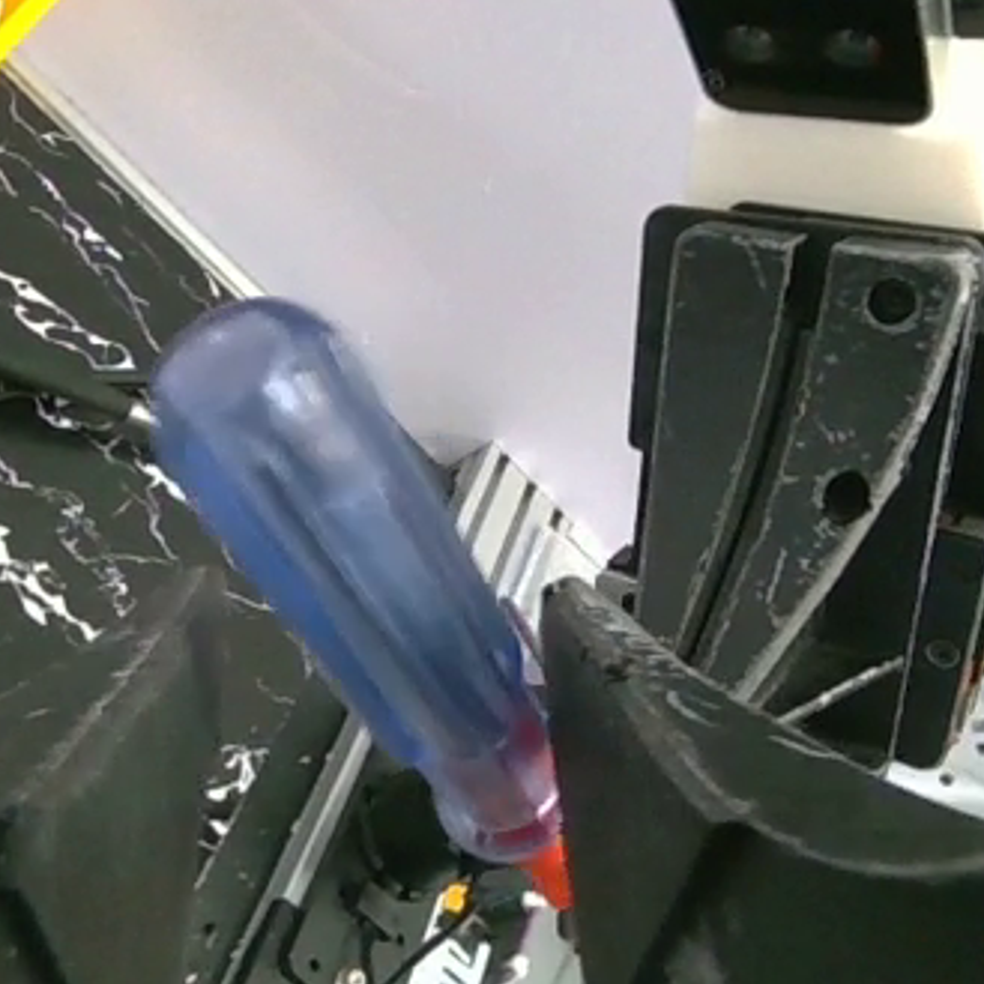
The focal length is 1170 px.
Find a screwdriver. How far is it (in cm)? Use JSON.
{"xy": [279, 441], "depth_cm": 10.8}
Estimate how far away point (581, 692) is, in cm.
11.9
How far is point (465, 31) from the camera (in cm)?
68.2
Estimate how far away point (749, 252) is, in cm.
20.2
